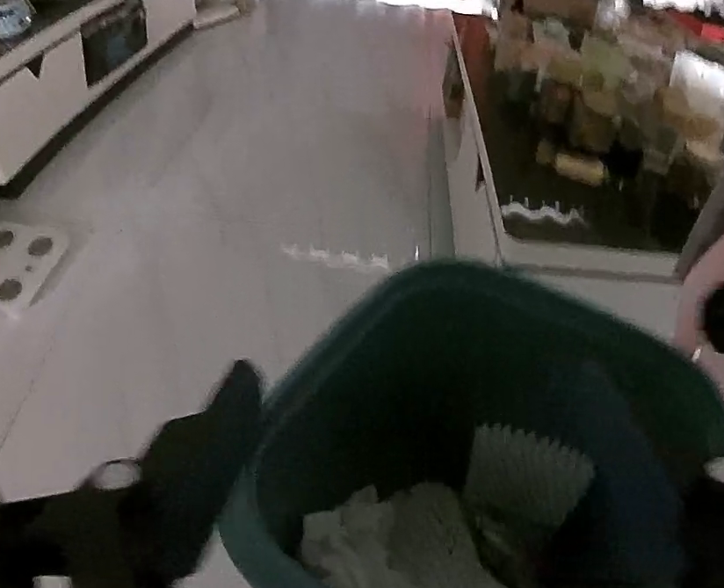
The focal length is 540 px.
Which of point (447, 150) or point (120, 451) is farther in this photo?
point (447, 150)

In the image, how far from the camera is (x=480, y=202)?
0.93 meters

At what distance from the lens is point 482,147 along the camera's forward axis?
3.057ft

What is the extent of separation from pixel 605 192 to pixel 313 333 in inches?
25.06

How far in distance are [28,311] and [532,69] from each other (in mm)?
1216

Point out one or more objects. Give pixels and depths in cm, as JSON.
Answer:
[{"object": "cluttered dark coffee table", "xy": [601, 147], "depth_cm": 91.4}, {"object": "teal trash bin", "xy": [705, 403], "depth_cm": 21.0}, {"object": "low white TV cabinet", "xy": [3, 113], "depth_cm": 119.5}]

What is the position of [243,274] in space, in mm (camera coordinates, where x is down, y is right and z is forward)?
(-41, -273, 1230)

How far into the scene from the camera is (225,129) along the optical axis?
1.73 meters

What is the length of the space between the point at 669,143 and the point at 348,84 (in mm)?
1485

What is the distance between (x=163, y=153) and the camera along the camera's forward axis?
1584mm

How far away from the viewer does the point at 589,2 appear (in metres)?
1.68

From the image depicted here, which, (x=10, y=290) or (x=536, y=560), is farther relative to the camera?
(x=10, y=290)

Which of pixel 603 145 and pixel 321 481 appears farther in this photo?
pixel 603 145

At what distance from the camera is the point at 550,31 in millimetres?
1370

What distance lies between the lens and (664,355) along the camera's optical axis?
9.25 inches

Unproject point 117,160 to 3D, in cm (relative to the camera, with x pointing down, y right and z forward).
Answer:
(-39.2, -77.7, 153.6)

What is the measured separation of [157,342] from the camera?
105.0 centimetres

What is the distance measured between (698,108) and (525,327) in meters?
0.91
